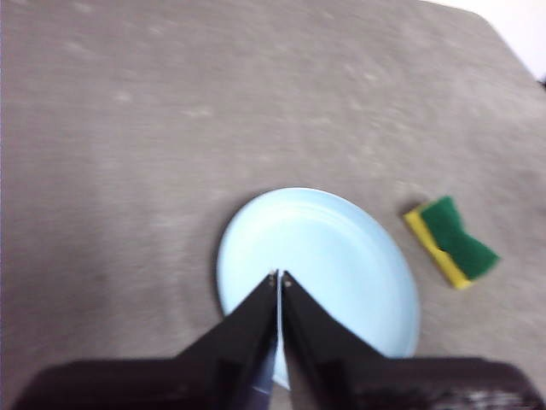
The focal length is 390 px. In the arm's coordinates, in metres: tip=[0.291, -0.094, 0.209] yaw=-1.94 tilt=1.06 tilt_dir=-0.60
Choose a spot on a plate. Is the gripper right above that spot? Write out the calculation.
Plate: at (333, 266)
Going straight down, the gripper lands at: (177, 402)
Error right in the image ≈ 0.134 m
Error up in the image ≈ 0.132 m
Image right, in the arm's axes = (cos(yaw), sin(yaw)) = (cos(-1.94), sin(-1.94)) = (-0.361, -0.933)
Image up, in the arm's axes = (-sin(yaw), cos(yaw)) = (0.933, -0.361)
Move = error right × image right + error up × image up = 0.134 × (-0.361, -0.933) + 0.132 × (0.933, -0.361) = (0.075, -0.173) m
Target = tip + move = (0.291, -0.094) + (0.075, -0.173) = (0.366, -0.267) m
Length of the move = √(0.075² + (-0.173)²) = 0.189 m
Lined up (within 0.02 m)? 0.189 ≥ 0.02, so no
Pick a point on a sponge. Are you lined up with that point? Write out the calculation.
Sponge: at (452, 240)
Going straight down, the gripper lands at: (177, 402)
Error right in the image ≈ 0.288 m
Error up in the image ≈ 0.187 m
Image right, in the arm's axes = (cos(yaw), sin(yaw)) = (cos(-1.94), sin(-1.94)) = (-0.361, -0.933)
Image up, in the arm's axes = (-sin(yaw), cos(yaw)) = (0.933, -0.361)
Move = error right × image right + error up × image up = 0.288 × (-0.361, -0.933) + 0.187 × (0.933, -0.361) = (0.071, -0.336) m
Target = tip + move = (0.291, -0.094) + (0.071, -0.336) = (0.362, -0.430) m
Length of the move = √(0.071² + (-0.336)²) = 0.343 m
Lined up (within 0.02 m)? 0.343 ≥ 0.02, so no
